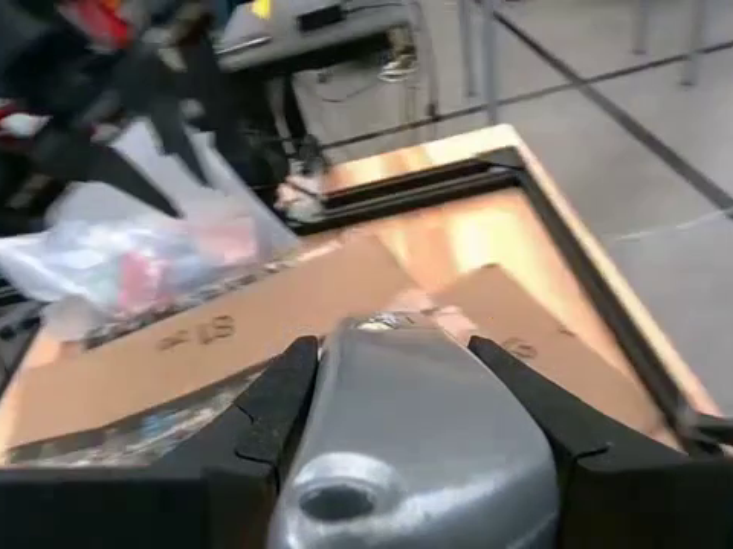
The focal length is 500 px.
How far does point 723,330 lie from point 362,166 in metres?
1.185

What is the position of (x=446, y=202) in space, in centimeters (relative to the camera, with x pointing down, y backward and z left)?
(-10.4, -71.7, -11.4)

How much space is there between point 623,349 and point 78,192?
645 mm

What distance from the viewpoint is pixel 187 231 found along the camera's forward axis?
672mm

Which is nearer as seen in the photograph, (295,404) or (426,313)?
(295,404)

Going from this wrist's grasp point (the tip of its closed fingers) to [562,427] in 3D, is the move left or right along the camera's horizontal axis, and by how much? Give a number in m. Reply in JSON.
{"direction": "right", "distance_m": 0.021}

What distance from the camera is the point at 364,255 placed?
48.9 cm

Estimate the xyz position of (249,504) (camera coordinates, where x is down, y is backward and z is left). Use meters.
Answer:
(0.023, -0.049, 0.012)

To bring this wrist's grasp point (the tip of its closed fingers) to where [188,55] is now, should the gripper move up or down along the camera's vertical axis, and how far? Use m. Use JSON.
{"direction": "up", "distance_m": 0.161}

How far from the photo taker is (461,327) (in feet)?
1.320

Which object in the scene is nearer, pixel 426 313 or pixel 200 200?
pixel 426 313

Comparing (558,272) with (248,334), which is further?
(558,272)

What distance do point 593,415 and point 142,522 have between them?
6.0 cm

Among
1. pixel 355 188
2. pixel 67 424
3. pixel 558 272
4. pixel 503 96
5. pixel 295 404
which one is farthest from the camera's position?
pixel 503 96

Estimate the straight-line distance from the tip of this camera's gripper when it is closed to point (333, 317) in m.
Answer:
0.339

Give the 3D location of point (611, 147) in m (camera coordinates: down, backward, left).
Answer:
(-0.547, -2.169, -1.050)

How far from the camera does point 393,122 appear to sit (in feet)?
8.440

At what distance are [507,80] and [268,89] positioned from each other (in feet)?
6.836

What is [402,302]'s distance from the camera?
1.431 ft

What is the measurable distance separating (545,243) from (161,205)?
462mm

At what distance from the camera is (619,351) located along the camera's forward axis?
47.9 cm

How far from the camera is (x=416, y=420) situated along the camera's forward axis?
0.079 meters

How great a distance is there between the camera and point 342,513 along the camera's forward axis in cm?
6.6

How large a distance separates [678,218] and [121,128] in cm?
191.8

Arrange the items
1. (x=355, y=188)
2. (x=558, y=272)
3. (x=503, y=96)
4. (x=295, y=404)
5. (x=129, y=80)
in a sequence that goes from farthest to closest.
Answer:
(x=503, y=96)
(x=355, y=188)
(x=558, y=272)
(x=129, y=80)
(x=295, y=404)

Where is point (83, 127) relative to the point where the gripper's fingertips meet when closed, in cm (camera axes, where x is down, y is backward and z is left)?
(-10.5, -17.2, 17.1)

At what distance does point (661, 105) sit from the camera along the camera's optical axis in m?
2.332
